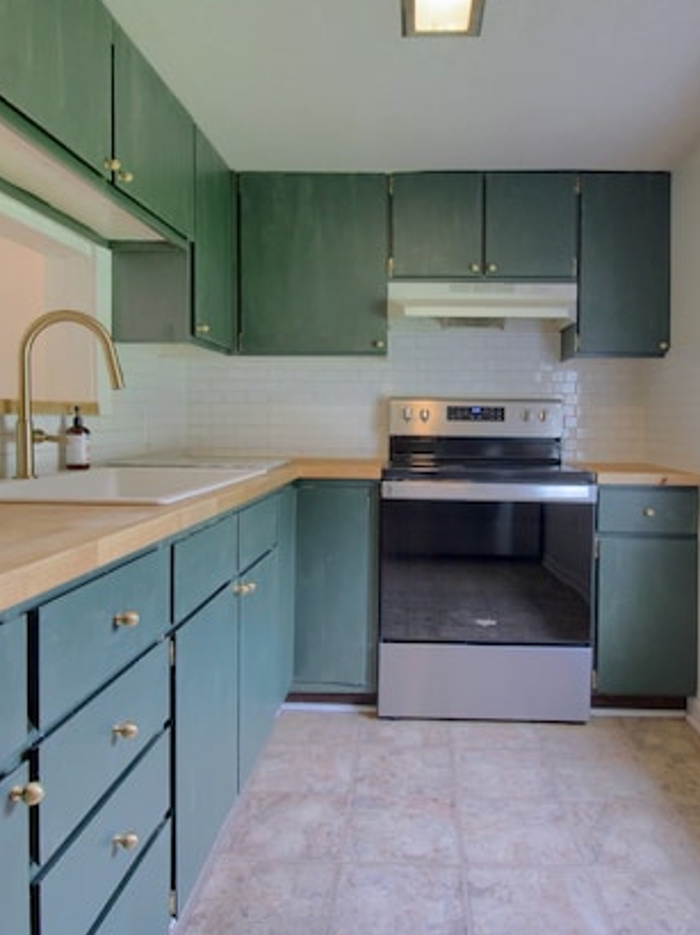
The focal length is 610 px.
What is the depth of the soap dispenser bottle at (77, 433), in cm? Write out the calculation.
Edge pixels: (77, 406), (77, 468)
Real span: about 18.8 cm
Span in pixels = 468 - 406 = 62 px
Distance from the camera = focal length * real span / span in pixels = 610 * 18.8 / 62 = 185.0 cm
